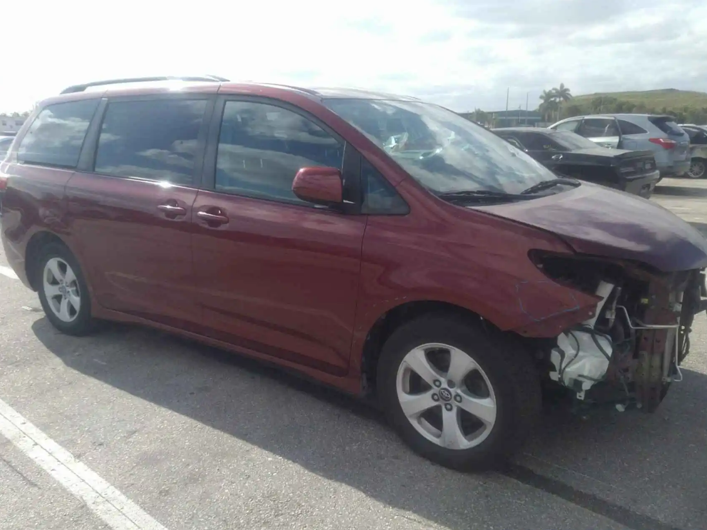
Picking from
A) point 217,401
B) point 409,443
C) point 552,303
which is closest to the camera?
point 552,303

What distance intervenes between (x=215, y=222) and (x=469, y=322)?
5.39ft

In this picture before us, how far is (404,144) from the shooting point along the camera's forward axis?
379 cm

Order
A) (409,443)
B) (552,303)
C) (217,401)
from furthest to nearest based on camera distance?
(217,401) → (409,443) → (552,303)

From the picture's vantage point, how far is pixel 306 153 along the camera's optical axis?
3.81 meters

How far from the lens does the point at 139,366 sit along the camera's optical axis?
190 inches

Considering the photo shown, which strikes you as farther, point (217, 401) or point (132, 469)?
point (217, 401)

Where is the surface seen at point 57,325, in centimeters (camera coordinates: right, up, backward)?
(-229, -47, -542)

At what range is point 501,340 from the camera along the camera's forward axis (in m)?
3.15

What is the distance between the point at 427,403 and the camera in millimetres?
3392

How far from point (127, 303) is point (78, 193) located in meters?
0.86

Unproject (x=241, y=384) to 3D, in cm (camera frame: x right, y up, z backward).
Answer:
(-71, -76, -445)

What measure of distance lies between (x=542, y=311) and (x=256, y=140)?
1954 millimetres

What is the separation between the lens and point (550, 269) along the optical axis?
10.2 ft

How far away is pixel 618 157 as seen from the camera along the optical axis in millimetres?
9569

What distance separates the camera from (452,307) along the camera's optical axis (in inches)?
129

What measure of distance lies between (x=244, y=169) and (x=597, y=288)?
2.05m

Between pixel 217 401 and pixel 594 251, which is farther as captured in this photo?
pixel 217 401

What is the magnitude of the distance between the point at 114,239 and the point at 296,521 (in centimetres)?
252

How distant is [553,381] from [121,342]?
11.0 ft

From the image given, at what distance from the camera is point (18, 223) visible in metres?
5.49

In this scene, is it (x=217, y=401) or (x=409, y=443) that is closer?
(x=409, y=443)

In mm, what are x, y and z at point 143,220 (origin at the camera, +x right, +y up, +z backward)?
(-1334, 281, -4450)
